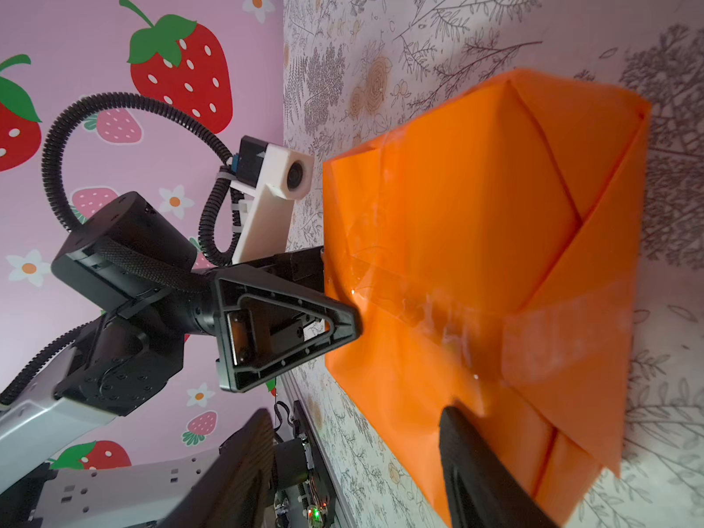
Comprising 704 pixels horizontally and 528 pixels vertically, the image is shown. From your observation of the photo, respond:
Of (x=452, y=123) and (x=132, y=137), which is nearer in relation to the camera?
(x=452, y=123)

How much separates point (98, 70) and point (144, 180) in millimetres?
176

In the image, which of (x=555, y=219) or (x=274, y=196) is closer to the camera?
(x=555, y=219)

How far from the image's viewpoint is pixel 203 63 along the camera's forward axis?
564 mm

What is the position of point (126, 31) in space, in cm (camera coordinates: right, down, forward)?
(-38.8, -37.5, 50.8)

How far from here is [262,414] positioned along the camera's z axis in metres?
0.091

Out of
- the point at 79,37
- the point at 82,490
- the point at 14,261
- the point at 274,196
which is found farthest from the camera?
the point at 14,261

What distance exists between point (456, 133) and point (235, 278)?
0.130m

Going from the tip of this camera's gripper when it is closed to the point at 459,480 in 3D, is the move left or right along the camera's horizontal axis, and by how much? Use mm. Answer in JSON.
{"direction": "right", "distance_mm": 28}

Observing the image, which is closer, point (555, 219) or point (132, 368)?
point (555, 219)

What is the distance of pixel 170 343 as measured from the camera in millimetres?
256

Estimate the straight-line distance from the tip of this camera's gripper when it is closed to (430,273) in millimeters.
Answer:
52

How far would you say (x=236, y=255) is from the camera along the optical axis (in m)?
0.214

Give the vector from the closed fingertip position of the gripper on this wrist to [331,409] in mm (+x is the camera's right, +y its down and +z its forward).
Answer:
(-30, 148, 337)

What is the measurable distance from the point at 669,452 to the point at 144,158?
2.392ft

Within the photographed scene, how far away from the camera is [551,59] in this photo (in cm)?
13.2

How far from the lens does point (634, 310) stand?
0.112m

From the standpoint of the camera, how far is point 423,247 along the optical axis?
3.87 inches

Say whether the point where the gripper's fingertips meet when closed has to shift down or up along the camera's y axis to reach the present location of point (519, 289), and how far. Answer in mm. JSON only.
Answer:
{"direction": "up", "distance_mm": 42}

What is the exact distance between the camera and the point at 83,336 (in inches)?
9.99

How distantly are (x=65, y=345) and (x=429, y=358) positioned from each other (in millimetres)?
313

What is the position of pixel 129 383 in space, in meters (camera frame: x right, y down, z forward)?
(-0.178, 0.089, 0.242)

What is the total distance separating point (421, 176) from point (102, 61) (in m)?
0.676

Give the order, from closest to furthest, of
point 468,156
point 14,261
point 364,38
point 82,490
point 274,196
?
1. point 468,156
2. point 274,196
3. point 364,38
4. point 82,490
5. point 14,261

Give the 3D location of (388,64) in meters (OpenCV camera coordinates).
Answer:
(0.031, -0.159, 0.247)

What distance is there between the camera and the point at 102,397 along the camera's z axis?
0.787 ft

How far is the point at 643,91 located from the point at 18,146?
768mm
